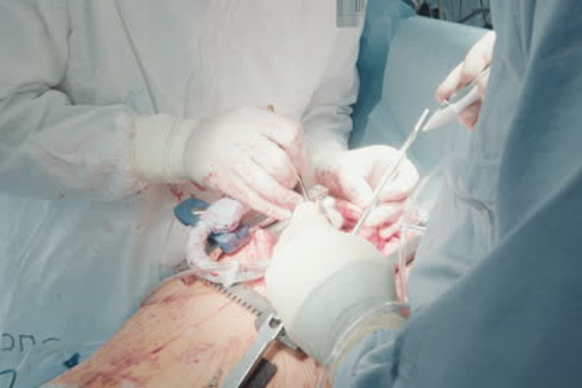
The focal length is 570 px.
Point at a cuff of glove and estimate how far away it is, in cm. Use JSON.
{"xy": [160, 147], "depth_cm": 68.2}
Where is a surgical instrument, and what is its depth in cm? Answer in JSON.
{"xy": [391, 172], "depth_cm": 70.3}
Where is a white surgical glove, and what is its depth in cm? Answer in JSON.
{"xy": [225, 156], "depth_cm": 68.5}
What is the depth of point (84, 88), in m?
0.715
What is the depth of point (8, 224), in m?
0.760
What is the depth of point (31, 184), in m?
0.675
